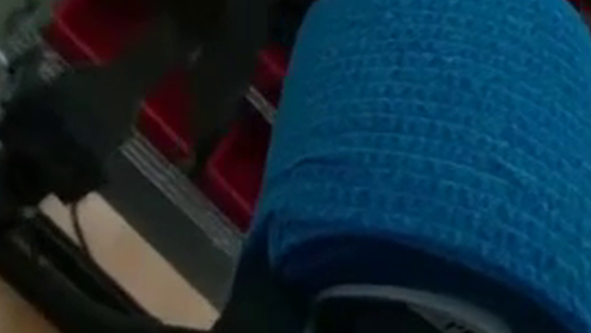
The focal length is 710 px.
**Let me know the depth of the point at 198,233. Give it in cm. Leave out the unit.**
240.3

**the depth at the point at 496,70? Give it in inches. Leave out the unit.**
4.0

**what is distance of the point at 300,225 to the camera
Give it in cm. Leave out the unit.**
9.3

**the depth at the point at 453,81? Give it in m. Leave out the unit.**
0.100

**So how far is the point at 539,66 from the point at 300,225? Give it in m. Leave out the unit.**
0.043

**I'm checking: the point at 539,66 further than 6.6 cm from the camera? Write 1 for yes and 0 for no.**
1

